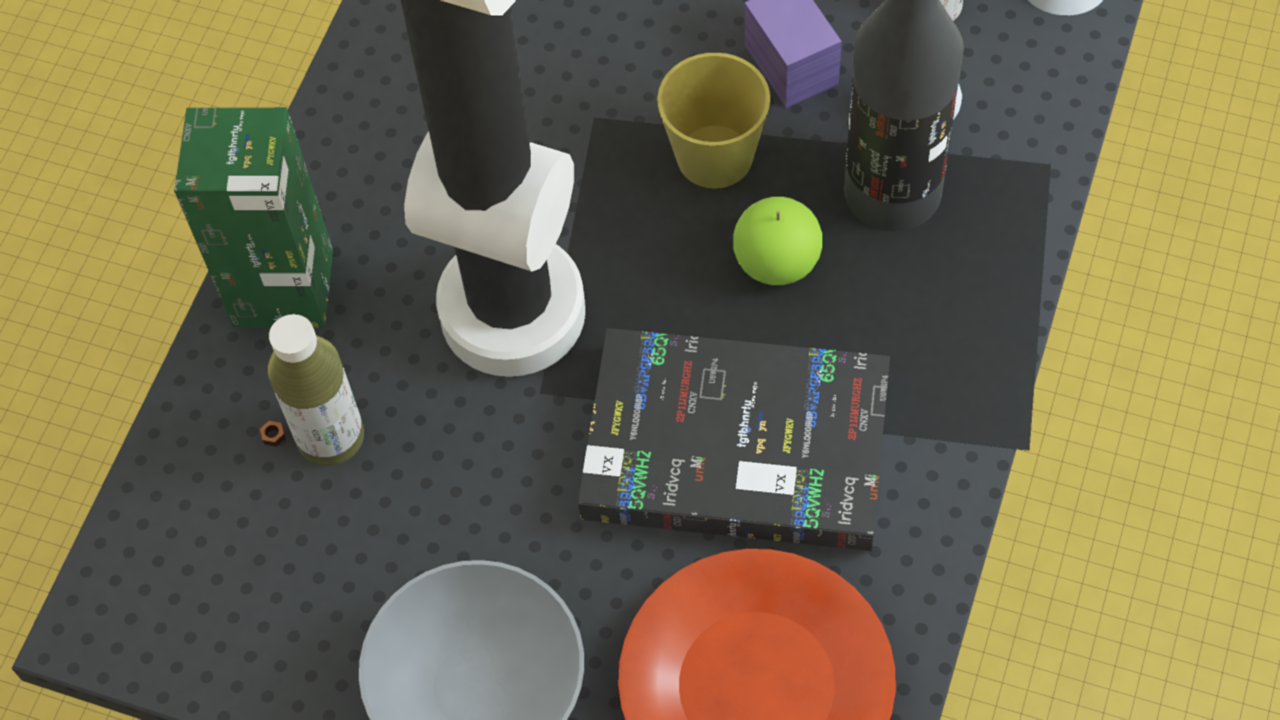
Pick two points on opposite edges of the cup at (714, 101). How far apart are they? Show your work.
Actual size ~ 10.1 cm
Endpoints: (699, 55), (740, 179)
Size in pixels = sqrt((740 - 699)**2 + (179 - 55)**2) = 131 px
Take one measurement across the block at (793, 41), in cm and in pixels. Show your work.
Actual size ~ 6.8 cm
Endpoints: (758, 65), (826, 20)
Size in pixels = sqrt((826 - 758)**2 + (65 - 20)**2) = 82 px
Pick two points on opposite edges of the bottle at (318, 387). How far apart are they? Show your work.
Actual size ~ 5.0 cm
Endpoints: (279, 402), (346, 377)
Size in pixels = sqrt((346 - 279)**2 + (402 - 377)**2) = 72 px
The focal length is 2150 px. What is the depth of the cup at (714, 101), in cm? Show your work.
Depth = focal length * actual size / size in pixels = 2150 * 10.1 / 131 = 165.8 cm
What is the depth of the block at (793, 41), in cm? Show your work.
Depth = focal length * actual size / size in pixels = 2150 * 6.8 / 82 = 178.3 cm
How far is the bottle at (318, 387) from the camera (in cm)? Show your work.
Depth = focal length * actual size / size in pixels = 2150 * 5.0 / 72 = 149.3 cm
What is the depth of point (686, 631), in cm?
150.0
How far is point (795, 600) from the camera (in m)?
1.505
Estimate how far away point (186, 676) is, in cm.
150.7
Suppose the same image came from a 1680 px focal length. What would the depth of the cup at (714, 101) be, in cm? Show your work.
Depth = focal length * actual size / size in pixels = 1680 * 10.1 / 131 = 129.5 cm
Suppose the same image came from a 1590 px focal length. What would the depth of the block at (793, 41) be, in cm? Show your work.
Depth = focal length * actual size / size in pixels = 1590 * 6.8 / 82 = 131.9 cm
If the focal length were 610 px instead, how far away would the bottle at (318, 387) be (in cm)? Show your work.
Depth = focal length * actual size / size in pixels = 610 * 5.0 / 72 = 42.4 cm
